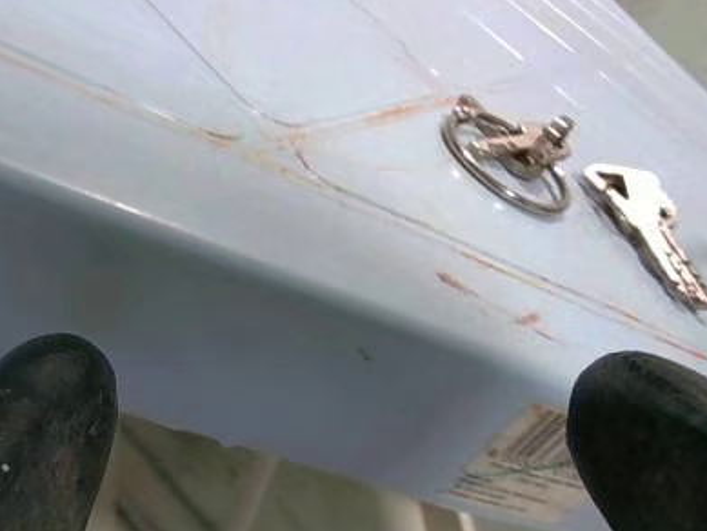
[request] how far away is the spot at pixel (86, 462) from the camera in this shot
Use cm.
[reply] Looking through the camera, the spot at pixel (86, 462) is about 8.3cm away.
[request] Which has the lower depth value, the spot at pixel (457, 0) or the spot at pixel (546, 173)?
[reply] Looking at the spot at pixel (457, 0) and the spot at pixel (546, 173), the camera sits closer to the spot at pixel (546, 173).
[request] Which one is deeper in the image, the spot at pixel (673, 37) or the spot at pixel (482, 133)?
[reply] Between the spot at pixel (482, 133) and the spot at pixel (673, 37), the object deeper in the scene is the spot at pixel (673, 37).
